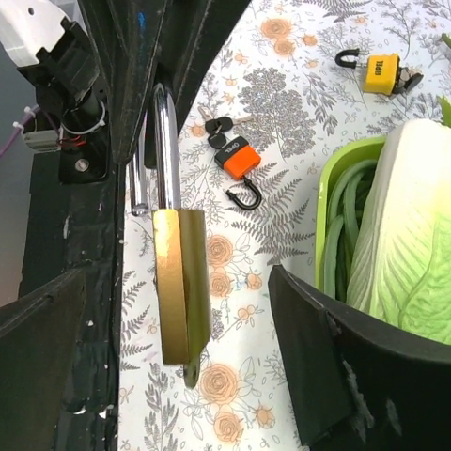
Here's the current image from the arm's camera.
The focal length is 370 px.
**Question:** What left-right shift would put the TCP in line with the small dark key at <223, 124>? A rough figure will do.
**Answer:** About 0.06 metres to the right, I think.

**Question:** From the tips of the fingers, how far forward along the approach axis is the small dark key at <223, 124>? A rough figure will do.
**Answer:** Roughly 0.34 metres.

**Question:** Estimate the distance from the fingertips to the brass padlock at <178, 229>. A rough figure will do.
**Answer:** 0.04 metres in a straight line.

